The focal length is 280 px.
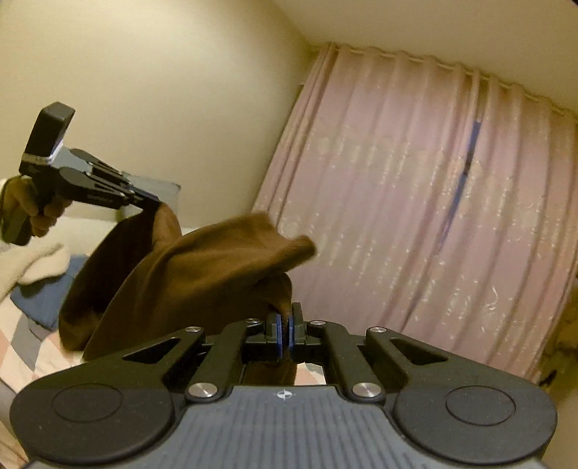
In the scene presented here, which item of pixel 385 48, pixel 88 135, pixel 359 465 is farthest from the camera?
pixel 385 48

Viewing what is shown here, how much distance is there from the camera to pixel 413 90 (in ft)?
5.78

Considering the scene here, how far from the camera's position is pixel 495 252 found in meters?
1.39

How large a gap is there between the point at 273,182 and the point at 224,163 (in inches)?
17.03

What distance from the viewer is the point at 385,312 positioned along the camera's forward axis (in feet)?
5.53

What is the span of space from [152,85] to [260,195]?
1.21 m

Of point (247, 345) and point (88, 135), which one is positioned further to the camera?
point (88, 135)

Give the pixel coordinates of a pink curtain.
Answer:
(418, 225)

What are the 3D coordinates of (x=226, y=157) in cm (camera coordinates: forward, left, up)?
(196.7, 46.0, 57.3)

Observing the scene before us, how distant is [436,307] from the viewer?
1.53 meters

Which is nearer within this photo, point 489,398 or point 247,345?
point 489,398

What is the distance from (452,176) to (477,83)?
31.63 inches

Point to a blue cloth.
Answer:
(40, 303)

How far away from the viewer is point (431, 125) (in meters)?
1.68

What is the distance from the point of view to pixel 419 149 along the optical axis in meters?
1.71

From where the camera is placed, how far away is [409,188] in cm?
172.2

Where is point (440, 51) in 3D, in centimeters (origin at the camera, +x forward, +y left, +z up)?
(157.6, -117.5, 144.8)

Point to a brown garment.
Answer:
(199,270)

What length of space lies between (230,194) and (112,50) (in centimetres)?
139.7

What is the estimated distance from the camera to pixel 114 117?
3.880 feet
